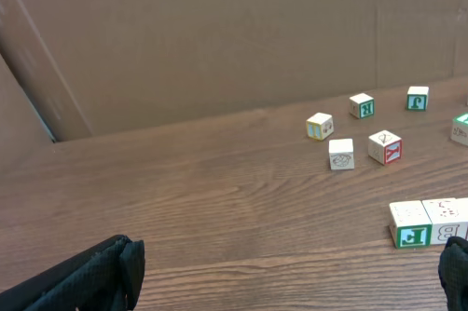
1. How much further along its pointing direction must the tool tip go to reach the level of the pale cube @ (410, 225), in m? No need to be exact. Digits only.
0.14
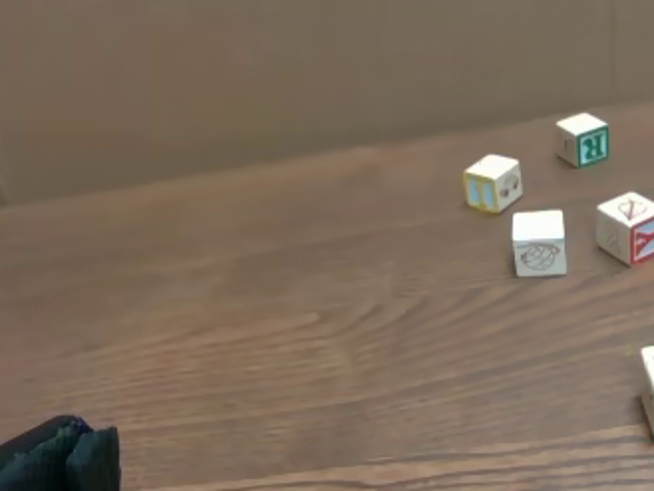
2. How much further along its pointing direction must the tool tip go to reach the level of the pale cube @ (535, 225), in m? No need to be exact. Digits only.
0.28
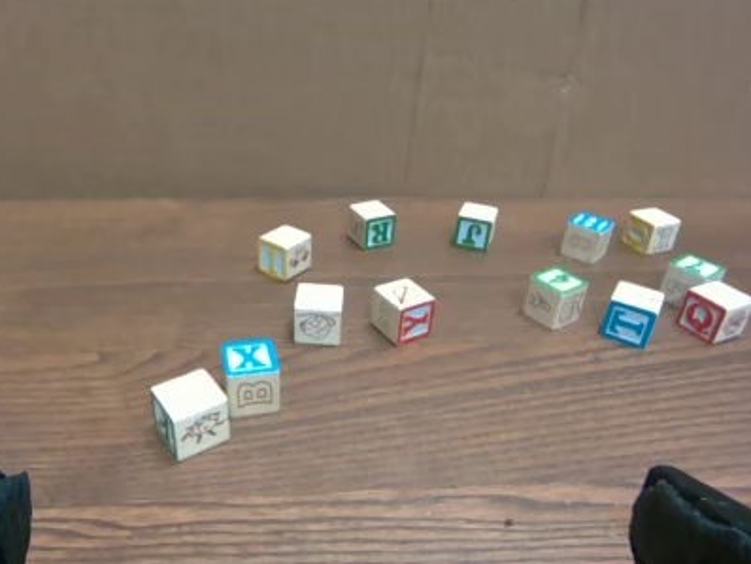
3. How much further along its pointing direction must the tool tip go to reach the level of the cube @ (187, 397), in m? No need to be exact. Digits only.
0.19
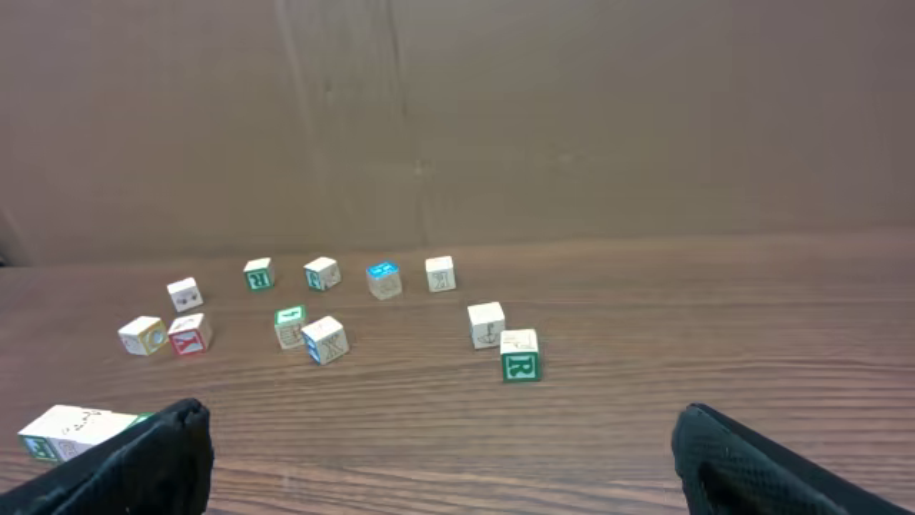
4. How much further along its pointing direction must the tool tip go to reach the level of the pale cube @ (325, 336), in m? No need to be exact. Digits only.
0.29
